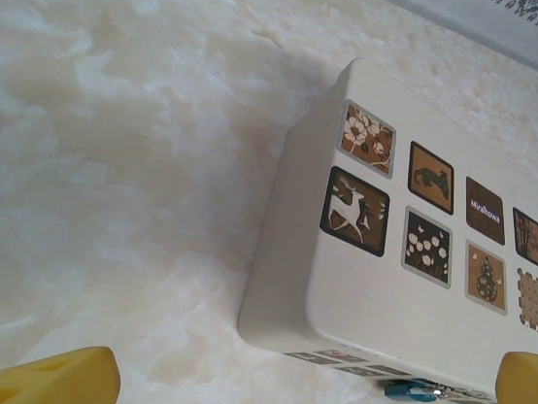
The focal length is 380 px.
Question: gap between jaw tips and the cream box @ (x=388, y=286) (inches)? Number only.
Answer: 4.2

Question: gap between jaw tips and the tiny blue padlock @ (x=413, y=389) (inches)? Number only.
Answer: 6.9

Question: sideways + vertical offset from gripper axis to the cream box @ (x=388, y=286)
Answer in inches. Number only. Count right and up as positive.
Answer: (1.6, -1.5)

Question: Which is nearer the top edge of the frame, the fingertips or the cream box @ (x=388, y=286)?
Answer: the cream box @ (x=388, y=286)

